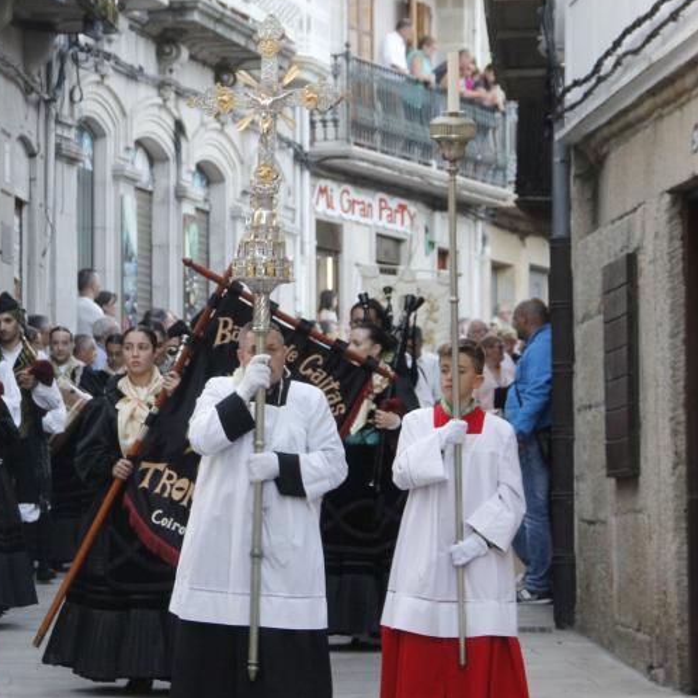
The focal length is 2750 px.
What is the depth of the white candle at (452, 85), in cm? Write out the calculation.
Endpoints: (451, 50), (453, 113)
True size ≈ 25.5 cm
Size in the image = sqrt((453 - 451)^2 + (113 - 50)^2) = 63 px
Depth = focal length * true size / size in the image = 2750 * 25.5 / 63 = 1113.1 cm
